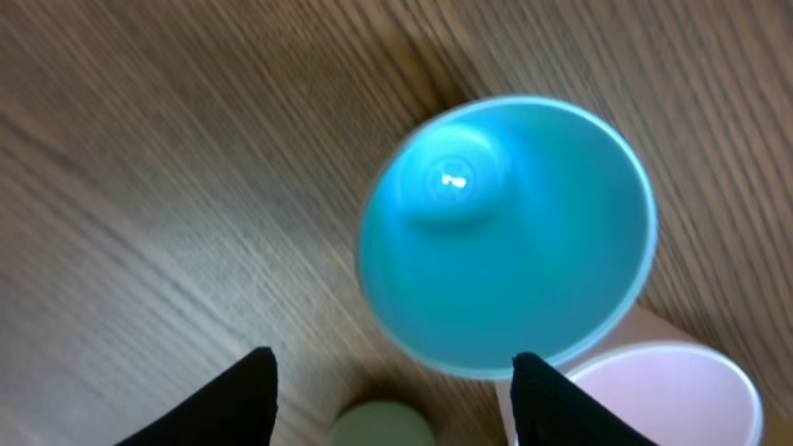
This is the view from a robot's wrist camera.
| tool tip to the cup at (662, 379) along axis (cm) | 1.3 |
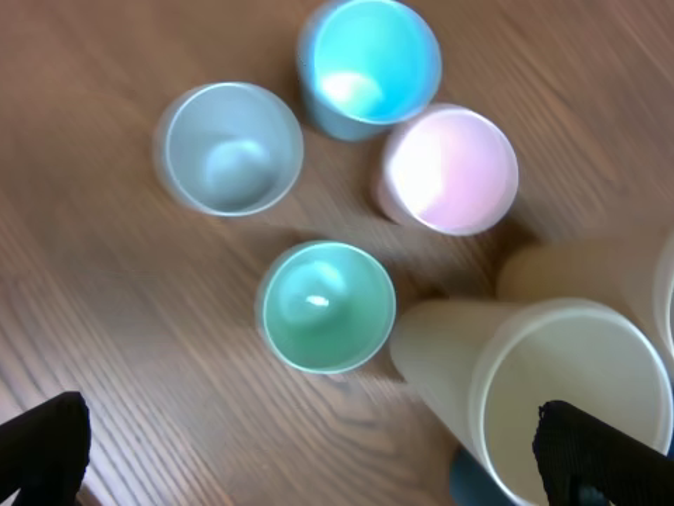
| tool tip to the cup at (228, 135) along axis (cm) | 25.4 |
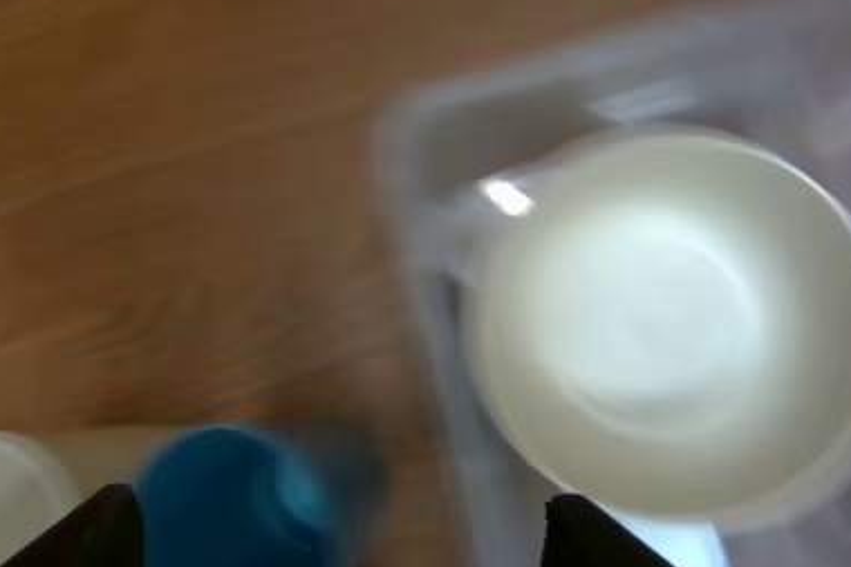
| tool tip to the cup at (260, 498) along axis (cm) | 23.9 |
